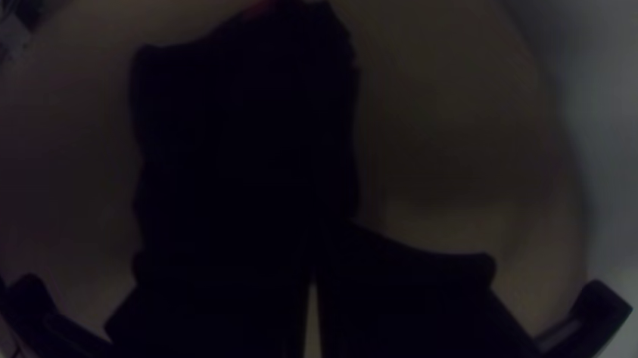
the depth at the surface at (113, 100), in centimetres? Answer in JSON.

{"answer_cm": 14.9}

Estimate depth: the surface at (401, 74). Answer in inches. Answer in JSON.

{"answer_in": 7.6}

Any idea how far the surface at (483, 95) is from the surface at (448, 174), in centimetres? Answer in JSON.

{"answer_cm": 9.9}

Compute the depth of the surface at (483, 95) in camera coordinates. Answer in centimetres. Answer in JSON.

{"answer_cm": 20.7}

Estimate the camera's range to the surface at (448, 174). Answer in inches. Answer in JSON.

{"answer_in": 7.3}

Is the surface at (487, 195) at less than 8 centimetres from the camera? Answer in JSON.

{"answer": false}

